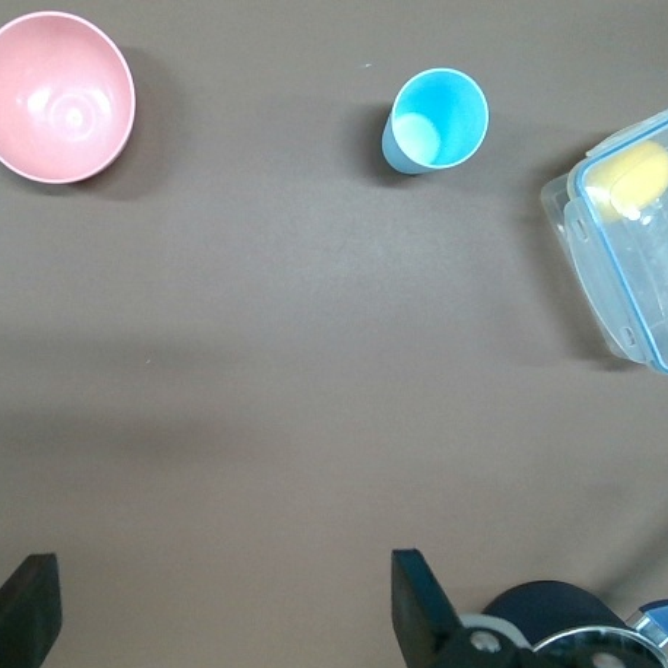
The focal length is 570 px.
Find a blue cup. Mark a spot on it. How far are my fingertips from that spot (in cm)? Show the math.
Where the fingertips would meet: at (227, 557), depth ≈ 16.4 cm
Blue cup: at (438, 123), depth ≈ 50.6 cm
Ahead = object depth − fingertip depth = 50.6 − 16.4 = 34.2 cm
Right of the fingertips ≈ 16.7 cm
Down from the fingertips ≈ -26.6 cm
Distance = √(ahead² + right² + down²) = √(34.2² + 16.7² + (-26.6)²) = 46.4 cm
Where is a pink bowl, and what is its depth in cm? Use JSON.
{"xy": [51, 91], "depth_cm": 49.5}
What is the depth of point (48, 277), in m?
0.53
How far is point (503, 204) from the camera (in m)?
0.53
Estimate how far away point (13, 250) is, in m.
0.53
